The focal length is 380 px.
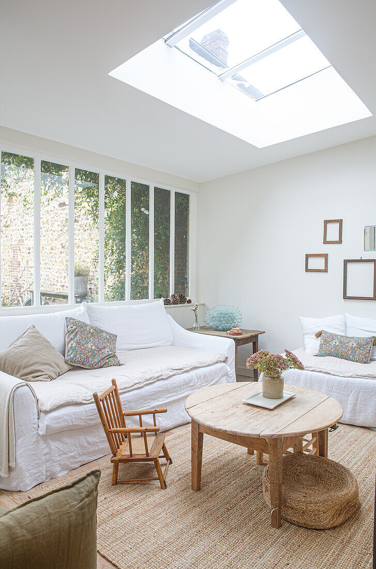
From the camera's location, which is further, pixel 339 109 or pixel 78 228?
pixel 78 228

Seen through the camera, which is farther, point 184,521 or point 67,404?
point 67,404

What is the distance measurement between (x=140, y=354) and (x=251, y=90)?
2732mm

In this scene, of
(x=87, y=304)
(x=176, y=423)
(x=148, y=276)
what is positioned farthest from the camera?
(x=148, y=276)

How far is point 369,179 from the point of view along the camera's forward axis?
12.3 ft

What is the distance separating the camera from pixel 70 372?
2.99 metres

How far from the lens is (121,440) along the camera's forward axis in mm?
2367

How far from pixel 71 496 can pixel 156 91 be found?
2.73 meters

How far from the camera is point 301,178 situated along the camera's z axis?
425 cm

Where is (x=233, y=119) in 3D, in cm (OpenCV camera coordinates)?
(43, -155, 353)

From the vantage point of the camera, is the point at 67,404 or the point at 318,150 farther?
the point at 318,150

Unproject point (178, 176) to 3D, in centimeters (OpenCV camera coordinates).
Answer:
(-13, -142, 496)

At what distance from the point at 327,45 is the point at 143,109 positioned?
1.39 meters

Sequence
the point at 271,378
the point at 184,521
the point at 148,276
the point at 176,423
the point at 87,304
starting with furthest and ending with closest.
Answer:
the point at 148,276 > the point at 87,304 > the point at 176,423 > the point at 271,378 > the point at 184,521

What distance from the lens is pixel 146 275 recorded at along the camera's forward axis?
461 centimetres

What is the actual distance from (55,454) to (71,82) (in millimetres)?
2458

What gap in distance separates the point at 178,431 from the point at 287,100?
319 cm

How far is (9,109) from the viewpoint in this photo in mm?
2996

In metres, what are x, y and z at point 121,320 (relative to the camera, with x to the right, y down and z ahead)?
(-0.68, 0.37, 3.83)

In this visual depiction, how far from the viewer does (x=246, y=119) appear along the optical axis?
370cm

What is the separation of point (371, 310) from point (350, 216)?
0.98 metres

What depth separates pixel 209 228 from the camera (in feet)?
17.0

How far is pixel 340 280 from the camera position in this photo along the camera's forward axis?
3.94 meters
